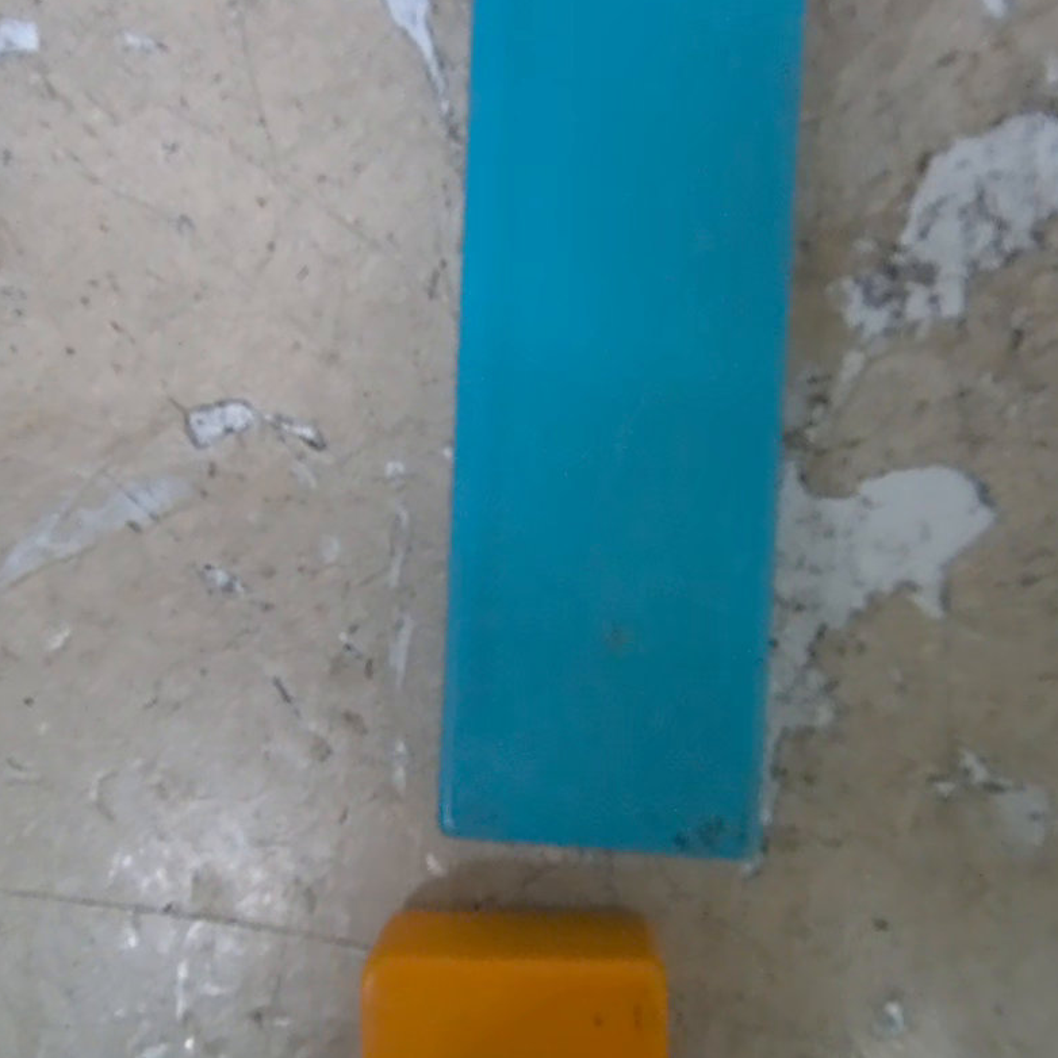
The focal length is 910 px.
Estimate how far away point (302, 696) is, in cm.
10.0
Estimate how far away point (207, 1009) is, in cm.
10.2
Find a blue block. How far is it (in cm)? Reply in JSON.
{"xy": [636, 52], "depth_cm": 8.0}
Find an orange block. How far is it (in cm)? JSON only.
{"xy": [509, 1005], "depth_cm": 8.4}
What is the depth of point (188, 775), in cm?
10.1
